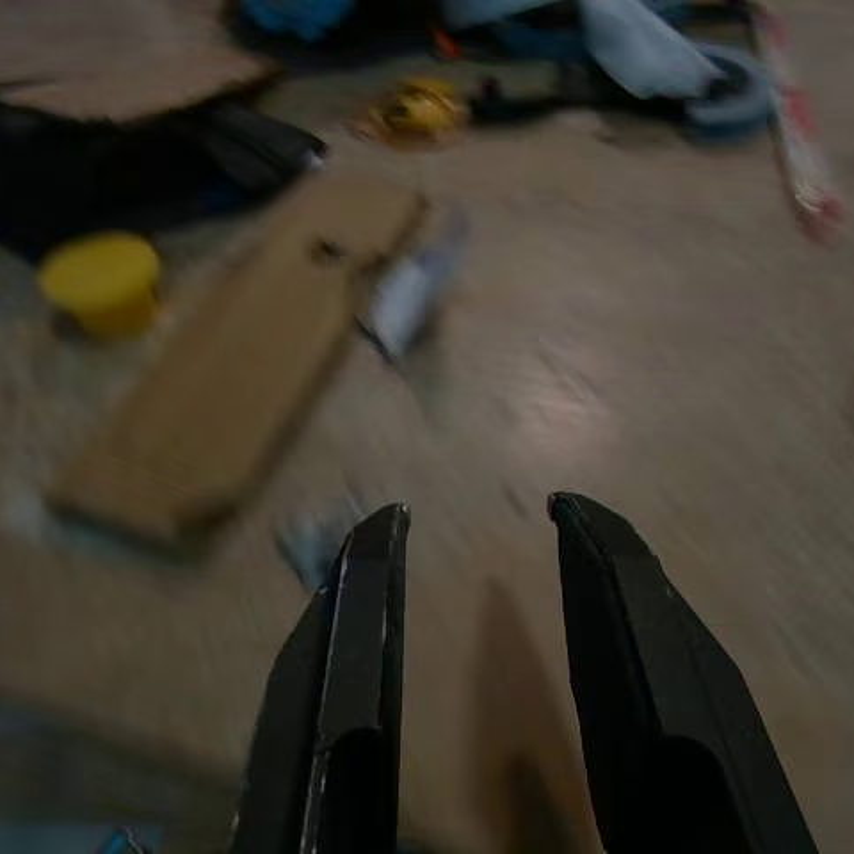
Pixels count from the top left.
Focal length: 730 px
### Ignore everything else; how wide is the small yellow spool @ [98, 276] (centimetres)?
Close to 3.0 centimetres.

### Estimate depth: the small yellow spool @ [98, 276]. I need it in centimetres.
It's about 20.4 centimetres away.

